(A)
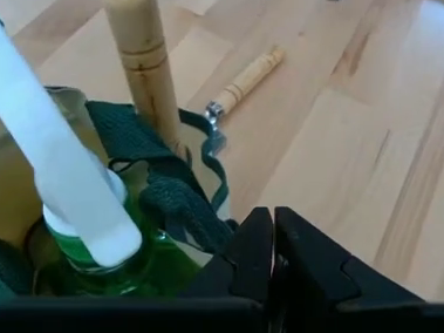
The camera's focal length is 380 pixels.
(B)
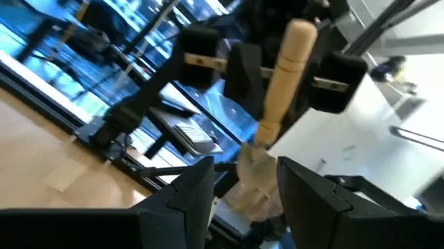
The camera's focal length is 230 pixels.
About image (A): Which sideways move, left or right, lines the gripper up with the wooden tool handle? Left
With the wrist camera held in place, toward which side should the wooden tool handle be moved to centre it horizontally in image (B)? Left
